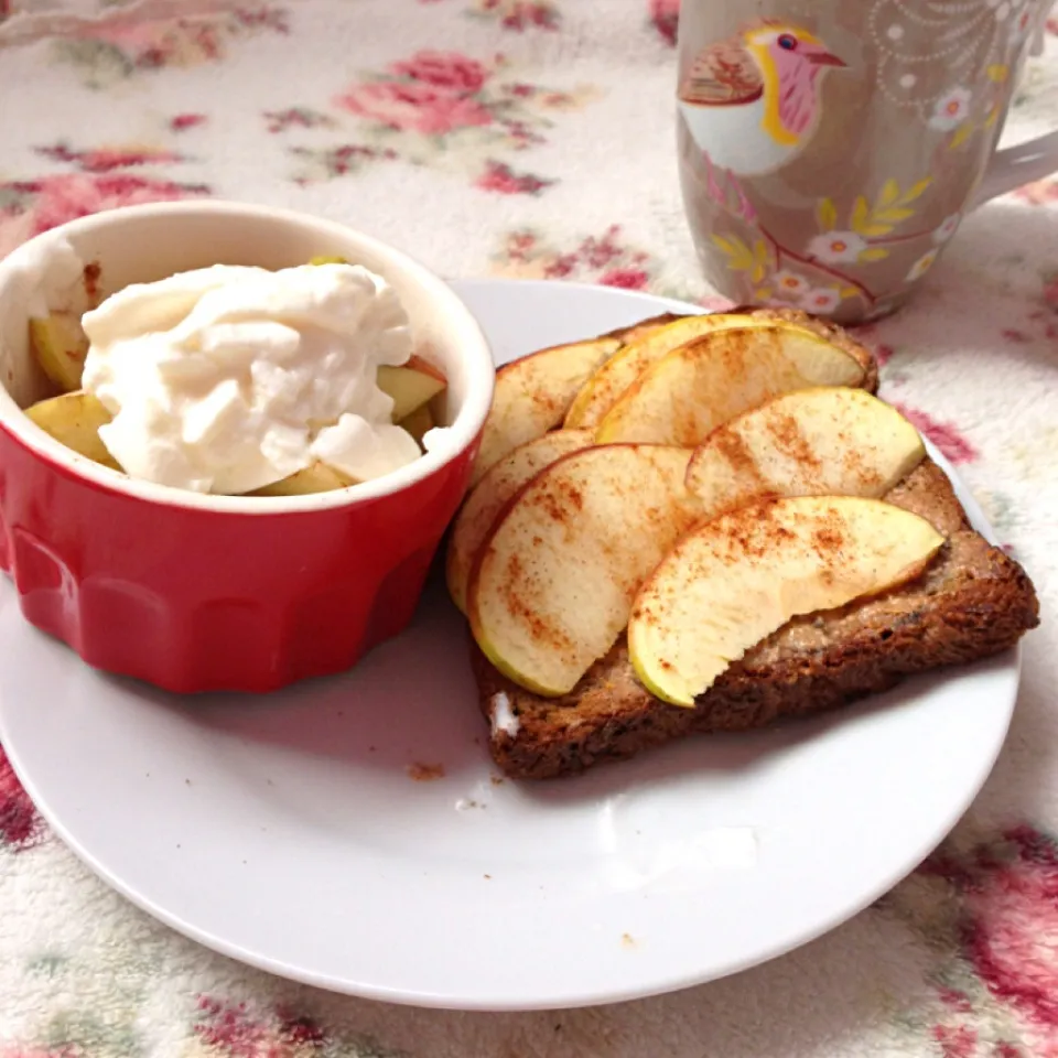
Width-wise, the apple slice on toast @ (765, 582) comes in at 2.3 cm.
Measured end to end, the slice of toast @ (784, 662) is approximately 10.4 cm.
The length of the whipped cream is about 5.8 cm.
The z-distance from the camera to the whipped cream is 34.7 cm.
